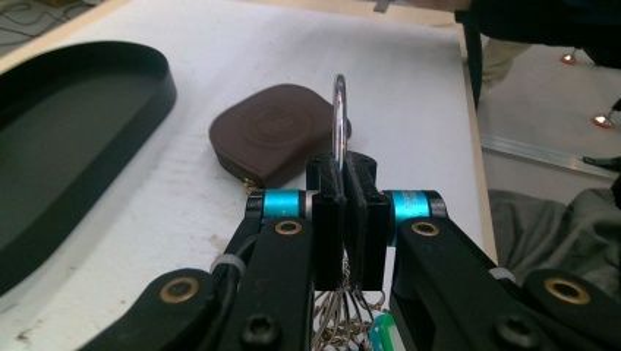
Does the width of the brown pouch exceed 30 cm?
No
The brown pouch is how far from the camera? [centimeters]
25.7 cm
